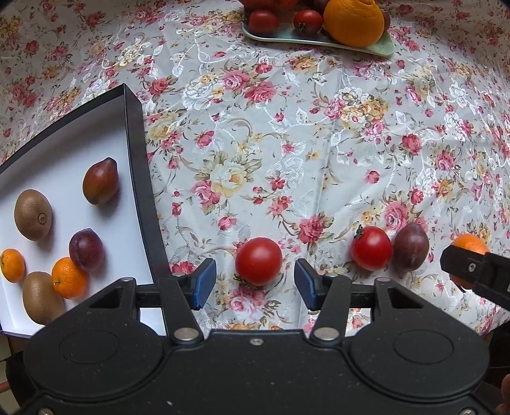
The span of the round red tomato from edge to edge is 3.3cm.
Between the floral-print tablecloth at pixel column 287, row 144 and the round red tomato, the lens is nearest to the round red tomato.
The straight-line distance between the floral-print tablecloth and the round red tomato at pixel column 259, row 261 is 10.1cm.
